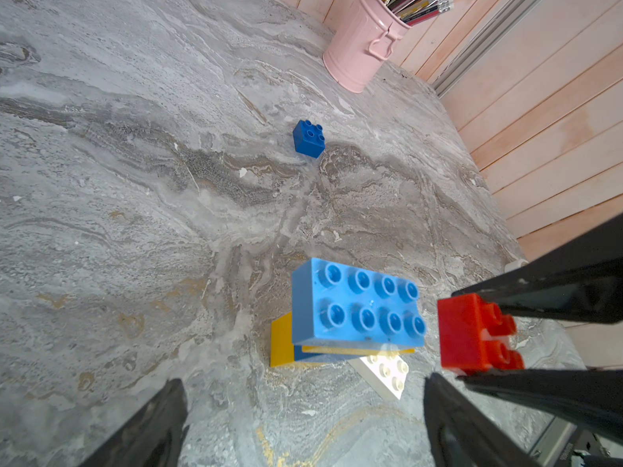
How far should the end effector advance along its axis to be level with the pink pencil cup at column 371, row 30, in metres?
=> 0.395 metres
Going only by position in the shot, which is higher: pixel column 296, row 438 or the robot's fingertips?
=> the robot's fingertips
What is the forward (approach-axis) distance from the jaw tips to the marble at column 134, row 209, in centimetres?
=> 12.1 centimetres
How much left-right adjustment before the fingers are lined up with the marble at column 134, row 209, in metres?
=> 0.126 metres to the left
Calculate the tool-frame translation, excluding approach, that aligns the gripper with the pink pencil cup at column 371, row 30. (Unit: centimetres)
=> 9.4 centimetres to the right, 16.1 centimetres up
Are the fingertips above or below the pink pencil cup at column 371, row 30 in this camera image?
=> below
